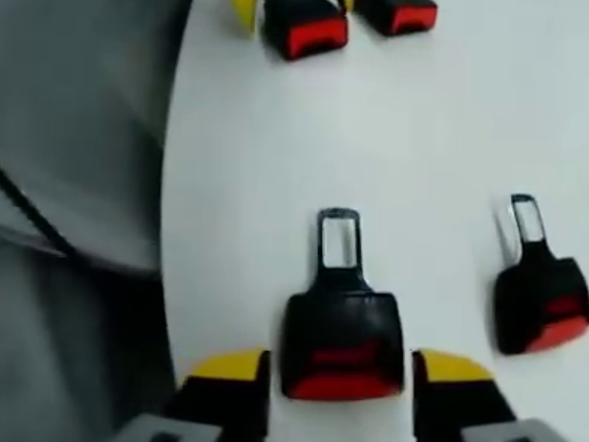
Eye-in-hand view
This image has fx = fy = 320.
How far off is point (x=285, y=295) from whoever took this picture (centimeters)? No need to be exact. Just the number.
15
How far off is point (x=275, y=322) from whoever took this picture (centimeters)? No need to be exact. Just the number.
14
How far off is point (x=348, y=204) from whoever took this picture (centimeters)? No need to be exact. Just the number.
16
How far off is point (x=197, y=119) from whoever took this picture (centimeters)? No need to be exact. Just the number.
20
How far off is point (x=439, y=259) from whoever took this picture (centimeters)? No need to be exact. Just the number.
15
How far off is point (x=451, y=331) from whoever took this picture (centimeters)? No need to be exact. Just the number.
13
